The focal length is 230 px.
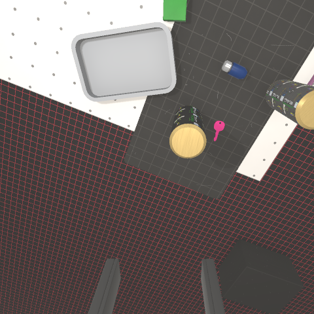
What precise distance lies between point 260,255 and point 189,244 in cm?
48.9

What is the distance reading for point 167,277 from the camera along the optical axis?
1835 millimetres

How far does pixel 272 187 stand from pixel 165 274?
1092mm

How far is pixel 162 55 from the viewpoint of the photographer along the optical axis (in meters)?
0.398

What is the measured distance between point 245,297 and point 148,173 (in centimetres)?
105.8

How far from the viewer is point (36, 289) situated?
2091 mm

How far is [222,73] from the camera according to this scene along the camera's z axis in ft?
1.311

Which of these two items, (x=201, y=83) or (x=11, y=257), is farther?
(x=11, y=257)

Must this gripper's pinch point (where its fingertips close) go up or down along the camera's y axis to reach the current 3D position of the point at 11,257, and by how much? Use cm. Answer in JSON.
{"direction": "down", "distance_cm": 76.9}

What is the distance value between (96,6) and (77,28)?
4.9 centimetres

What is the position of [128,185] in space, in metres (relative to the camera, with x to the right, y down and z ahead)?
(-0.186, 0.194, 1.521)

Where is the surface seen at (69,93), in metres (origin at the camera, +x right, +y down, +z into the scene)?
(-0.169, -0.124, 0.453)

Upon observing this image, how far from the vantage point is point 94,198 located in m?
1.596

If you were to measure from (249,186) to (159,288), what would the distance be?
117.8 centimetres

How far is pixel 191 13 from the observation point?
0.369m

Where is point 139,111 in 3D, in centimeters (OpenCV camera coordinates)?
(-3.5, -8.9, 45.0)

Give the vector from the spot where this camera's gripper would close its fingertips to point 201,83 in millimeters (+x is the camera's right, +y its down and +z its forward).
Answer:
(79, -195, 291)

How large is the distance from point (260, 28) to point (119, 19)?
23.7 centimetres

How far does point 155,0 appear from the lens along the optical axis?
370 millimetres

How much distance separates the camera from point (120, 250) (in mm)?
1775

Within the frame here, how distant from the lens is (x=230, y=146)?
17.82 inches
